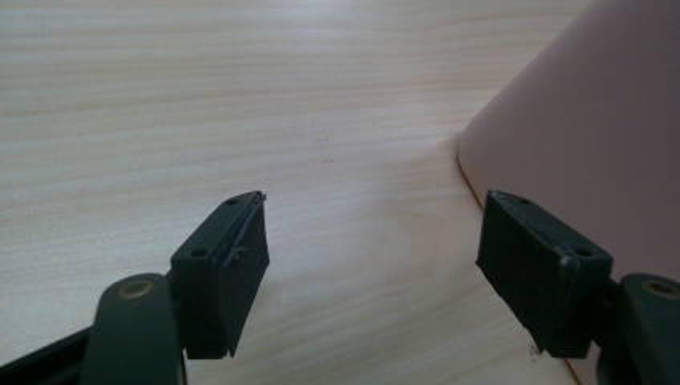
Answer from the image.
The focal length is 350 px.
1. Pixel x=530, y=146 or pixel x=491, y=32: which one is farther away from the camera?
Between pixel x=530, y=146 and pixel x=491, y=32, the more distant from the lens is pixel x=491, y=32.
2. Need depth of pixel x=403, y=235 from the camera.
Looking through the camera, pixel x=403, y=235 is about 15 cm away.
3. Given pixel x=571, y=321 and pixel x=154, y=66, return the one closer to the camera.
In the comparison between pixel x=571, y=321 and pixel x=154, y=66, the closer to the camera is pixel x=571, y=321.
